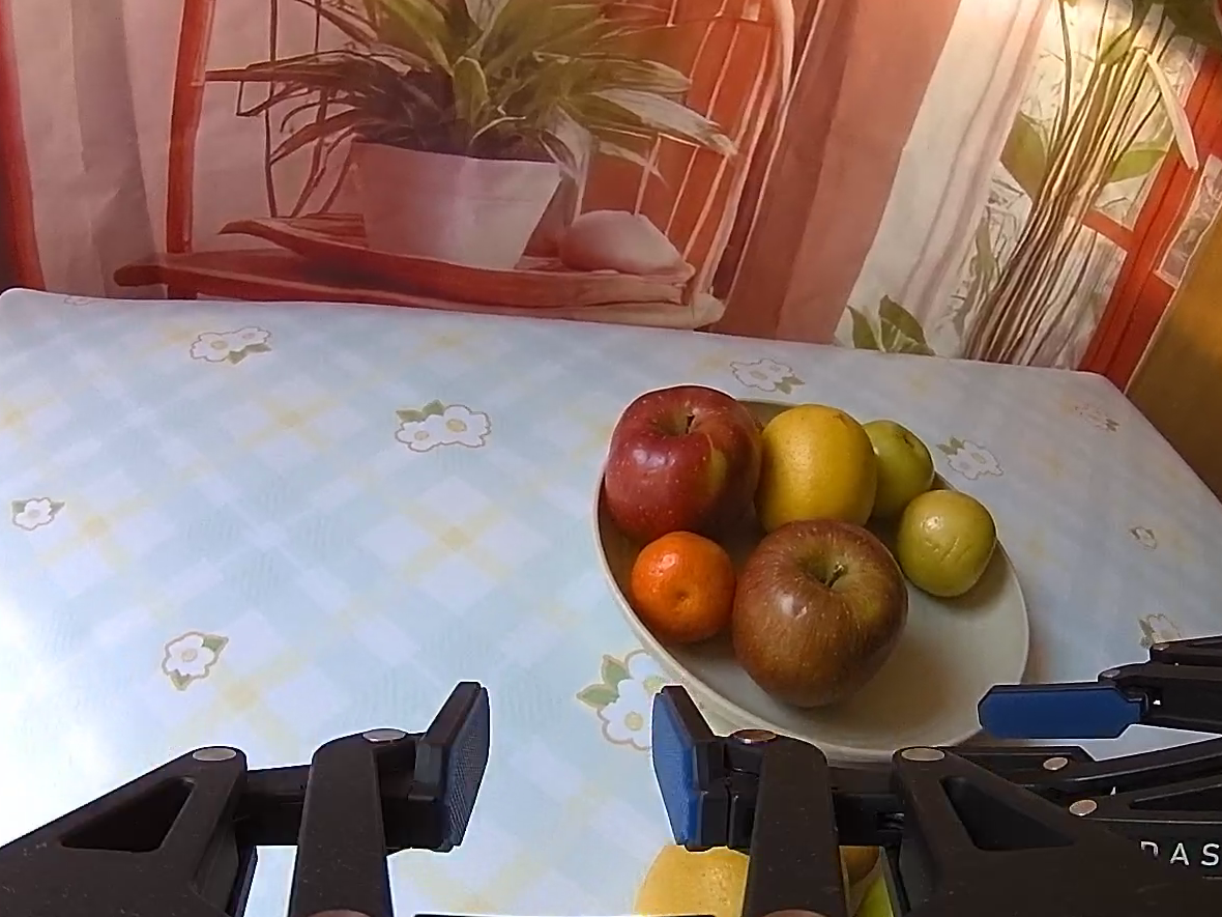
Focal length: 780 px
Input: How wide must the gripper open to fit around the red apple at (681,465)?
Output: 5.9 centimeters
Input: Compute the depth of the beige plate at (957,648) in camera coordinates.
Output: 30.6 centimeters
